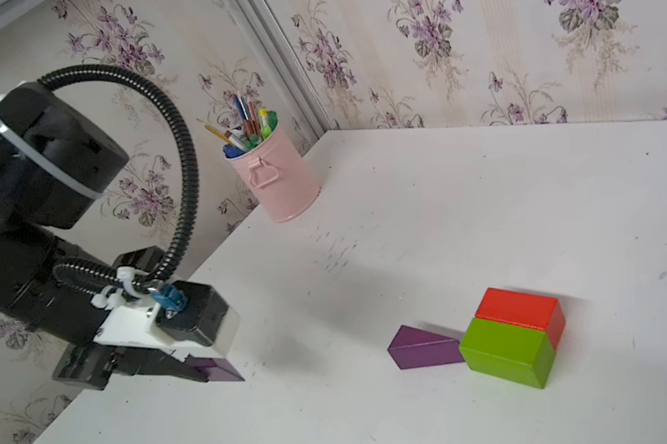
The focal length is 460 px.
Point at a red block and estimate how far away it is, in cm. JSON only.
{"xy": [531, 311], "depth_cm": 34.9}
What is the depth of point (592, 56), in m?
0.516
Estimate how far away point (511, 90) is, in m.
0.605
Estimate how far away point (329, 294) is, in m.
0.528
